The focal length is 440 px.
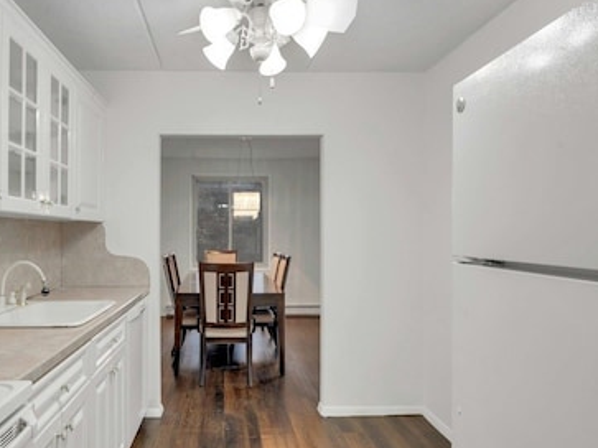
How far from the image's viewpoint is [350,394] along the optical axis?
316cm

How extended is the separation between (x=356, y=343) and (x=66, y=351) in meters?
2.25

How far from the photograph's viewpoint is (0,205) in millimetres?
1461

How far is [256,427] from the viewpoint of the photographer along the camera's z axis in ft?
9.17

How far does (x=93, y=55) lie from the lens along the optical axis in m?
2.69

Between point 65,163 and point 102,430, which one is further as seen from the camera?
point 65,163

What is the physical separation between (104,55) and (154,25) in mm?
558

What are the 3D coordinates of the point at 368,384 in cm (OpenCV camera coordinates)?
(45, 113, 319)

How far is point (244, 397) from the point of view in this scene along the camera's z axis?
330 cm

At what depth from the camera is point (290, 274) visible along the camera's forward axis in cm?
689

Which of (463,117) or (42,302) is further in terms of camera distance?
(42,302)

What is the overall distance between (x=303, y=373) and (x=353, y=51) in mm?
2697

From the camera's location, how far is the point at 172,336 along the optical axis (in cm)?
517

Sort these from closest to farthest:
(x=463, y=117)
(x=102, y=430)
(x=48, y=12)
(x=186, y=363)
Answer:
1. (x=463, y=117)
2. (x=102, y=430)
3. (x=48, y=12)
4. (x=186, y=363)

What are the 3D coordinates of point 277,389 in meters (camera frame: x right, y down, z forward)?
(-0.20, 1.34, 3.56)

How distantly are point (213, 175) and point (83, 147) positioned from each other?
432 cm

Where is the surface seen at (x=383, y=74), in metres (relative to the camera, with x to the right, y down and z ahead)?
(0.54, -1.03, 3.27)

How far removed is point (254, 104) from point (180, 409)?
86.5 inches

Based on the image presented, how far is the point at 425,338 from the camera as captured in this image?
3.26 m

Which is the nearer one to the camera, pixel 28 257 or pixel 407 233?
pixel 28 257

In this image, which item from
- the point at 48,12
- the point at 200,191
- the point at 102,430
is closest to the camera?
the point at 102,430

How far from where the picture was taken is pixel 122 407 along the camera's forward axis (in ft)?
6.93

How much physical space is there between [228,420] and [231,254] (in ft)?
9.55
